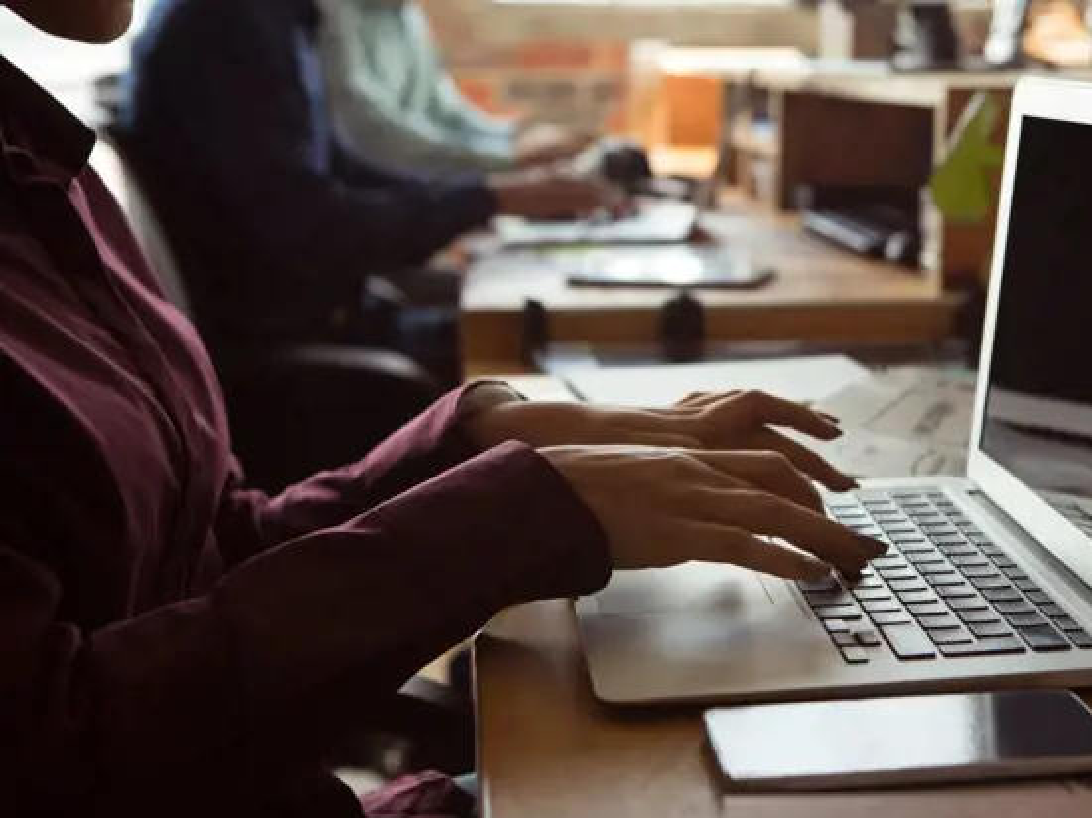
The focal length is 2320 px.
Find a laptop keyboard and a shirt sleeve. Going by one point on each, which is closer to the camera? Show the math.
Laptop keyboard: pixel (936, 590), depth ≈ 100.1 cm
Shirt sleeve: pixel (346, 483), depth ≈ 114.1 cm
Depths: 100.1 < 114.1
Closer to the camera: laptop keyboard
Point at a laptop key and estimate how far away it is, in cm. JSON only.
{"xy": [985, 648], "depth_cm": 94.4}
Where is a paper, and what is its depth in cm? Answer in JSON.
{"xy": [717, 380], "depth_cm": 140.8}
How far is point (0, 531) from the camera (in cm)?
88.8
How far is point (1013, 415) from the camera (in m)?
1.112
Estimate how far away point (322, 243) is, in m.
1.994
